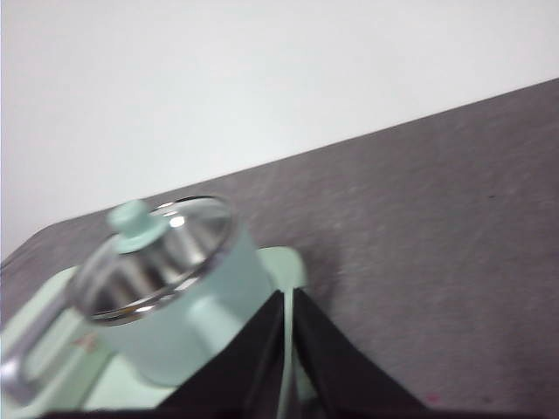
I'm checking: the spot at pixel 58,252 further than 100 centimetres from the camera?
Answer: nope
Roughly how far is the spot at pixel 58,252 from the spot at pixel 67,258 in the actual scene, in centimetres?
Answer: 6.5 centimetres
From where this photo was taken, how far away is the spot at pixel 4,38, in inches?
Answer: 29.3 inches
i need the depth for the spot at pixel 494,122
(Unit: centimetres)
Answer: 59.2 centimetres
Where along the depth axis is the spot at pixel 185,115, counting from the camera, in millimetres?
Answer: 788 millimetres
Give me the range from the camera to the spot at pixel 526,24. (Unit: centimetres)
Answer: 59.5 centimetres
